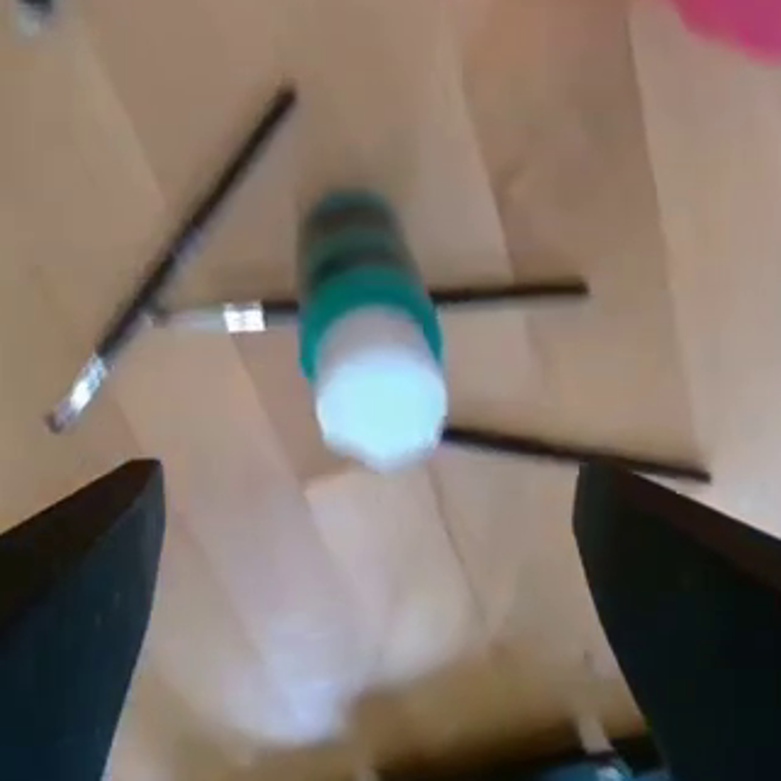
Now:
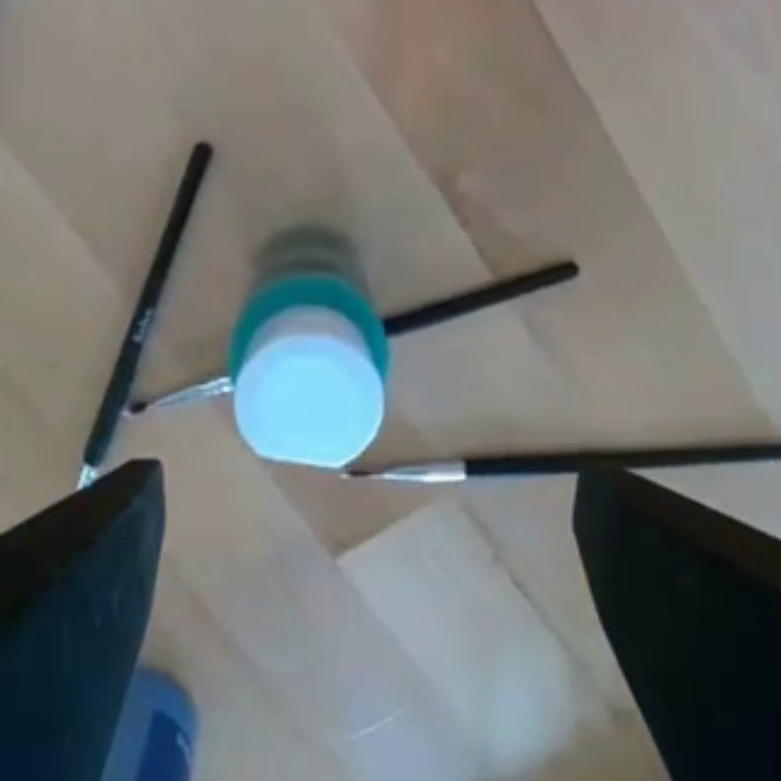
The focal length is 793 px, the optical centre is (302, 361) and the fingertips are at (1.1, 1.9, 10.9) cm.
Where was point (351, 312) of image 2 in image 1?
[422, 320]
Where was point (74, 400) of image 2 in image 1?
[98, 296]
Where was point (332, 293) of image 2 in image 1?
[405, 293]
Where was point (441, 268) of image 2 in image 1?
[469, 255]
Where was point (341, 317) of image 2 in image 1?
[416, 327]
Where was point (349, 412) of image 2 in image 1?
[412, 417]
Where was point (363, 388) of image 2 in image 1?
[430, 400]
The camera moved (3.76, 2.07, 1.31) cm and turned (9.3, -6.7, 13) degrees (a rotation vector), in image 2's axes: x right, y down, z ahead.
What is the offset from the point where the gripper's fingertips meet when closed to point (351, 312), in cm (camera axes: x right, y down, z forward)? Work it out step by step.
In image 1: (422, 320)
Lens distortion: small
With the camera's turn undone = (422, 320) rotated by (-9.3, 6.7, -13) degrees = (521, 411)
Disparity in x = 521 - 351 = 170 px
Pixels from centre = 521 - 302 = 219 px
Depth = (focal length * move right - pixels from centre * move ahead) / disparity = (793 * 3.76 - 219 * 1.31) / 170 = (2981.68 - 286.89) / 170 = 2694.79 / 170 = 15.9 cm
Right of the camera = (x - centre x) * depth / focal length = (351 - 302) * 15.9 / 793 = 1.0 cm
Down from the camera = (y - centre y) * depth / focal length = (312 - 361) * 15.9 / 793 = -1.0 cm
Offset = (right, down, depth) - fingertips = (1.0, -1.0, 15.9) - (1.1, 1.9, 10.9) = (-0.1, -2.9, 5.0) cm
Would closing now pinch that exact spot? no
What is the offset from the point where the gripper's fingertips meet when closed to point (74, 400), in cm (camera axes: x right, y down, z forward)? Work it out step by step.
In image 1: (98, 296)
Lens distortion: small
With the camera's turn undone = (98, 296) rotated by (-9.3, 6.7, -13) degrees = (198, 460)
Disparity in x = 198 - 74 = 124 px
Pixels from centre = 198 - 302 = -104 px
Depth = (focal length * move right - pixels from centre * move ahead) / disparity = (793 * 3.76 - (-104) * 1.31) / 124 = (2981.68 - (-136.24)) / 124 = 3117.92 / 124 = 25.1 cm
Right of the camera = (x - centre x) * depth / focal length = (74 - 302) * 25.1 / 793 = -7.2 cm
Down from the camera = (y - centre y) * depth / focal length = (400 - 361) * 25.1 / 793 = 1.2 cm
Offset = (right, down, depth) - fingertips = (-7.2, 1.2, 25.1) - (1.1, 1.9, 10.9) = (-8.3, -0.7, 14.2) cm
Would closing now pinch that exact spot? no
